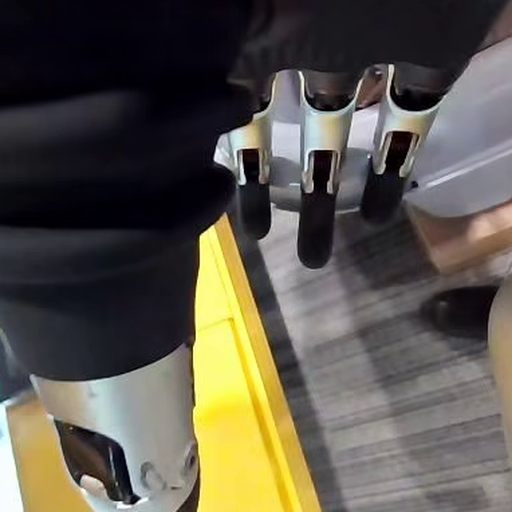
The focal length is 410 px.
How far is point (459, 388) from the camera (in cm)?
55.2
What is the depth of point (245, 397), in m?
0.457
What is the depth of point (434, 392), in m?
0.564
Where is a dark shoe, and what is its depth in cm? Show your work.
Location: (457, 311)
Opposite edges: (459, 288), (459, 335)
Apparent size = 335 − 288 = 47 px
Real size ≈ 6.3 cm
Depth = focal length × real size / apparent size = 410 × 6.3 / 47 = 55.0 cm
